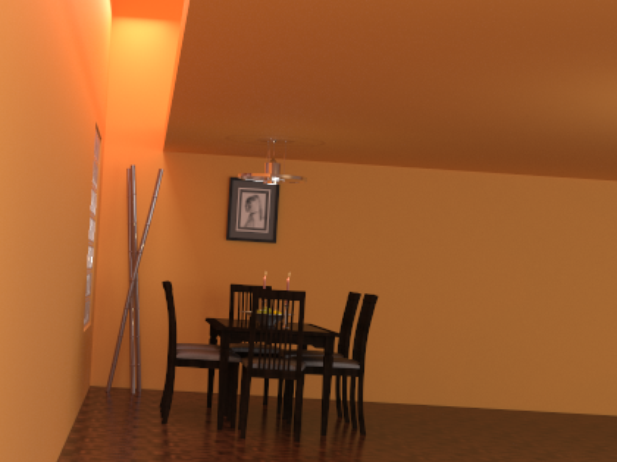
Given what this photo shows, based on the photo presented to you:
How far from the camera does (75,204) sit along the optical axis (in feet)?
19.5

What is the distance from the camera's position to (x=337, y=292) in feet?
31.1

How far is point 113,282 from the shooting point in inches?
364

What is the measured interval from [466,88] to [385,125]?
1473 millimetres

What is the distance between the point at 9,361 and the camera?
3259 mm

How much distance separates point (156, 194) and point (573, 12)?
17.5ft

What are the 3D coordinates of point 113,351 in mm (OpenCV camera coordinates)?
(-1397, 863, 9246)

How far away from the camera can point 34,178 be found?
369 cm

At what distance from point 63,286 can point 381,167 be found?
14.7ft

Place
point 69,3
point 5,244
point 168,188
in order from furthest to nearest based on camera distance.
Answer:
1. point 168,188
2. point 69,3
3. point 5,244

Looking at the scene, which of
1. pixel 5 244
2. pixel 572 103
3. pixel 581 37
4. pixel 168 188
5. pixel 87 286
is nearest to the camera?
pixel 5 244

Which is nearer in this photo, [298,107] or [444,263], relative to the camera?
[298,107]

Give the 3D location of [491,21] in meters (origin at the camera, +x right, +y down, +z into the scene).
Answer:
(0.57, -0.66, 4.19)

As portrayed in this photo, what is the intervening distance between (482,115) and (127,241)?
142 inches

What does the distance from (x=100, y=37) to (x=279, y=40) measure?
3.12 m

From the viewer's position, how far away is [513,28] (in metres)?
4.29

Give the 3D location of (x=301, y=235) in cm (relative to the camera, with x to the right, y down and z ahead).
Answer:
(-5, 3, 944)

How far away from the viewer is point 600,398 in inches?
381

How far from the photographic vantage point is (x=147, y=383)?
9.27m

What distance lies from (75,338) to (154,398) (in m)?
2.08

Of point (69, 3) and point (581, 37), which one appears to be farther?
point (69, 3)

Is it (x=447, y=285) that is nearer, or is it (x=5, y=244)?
(x=5, y=244)

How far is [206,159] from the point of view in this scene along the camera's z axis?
937 cm
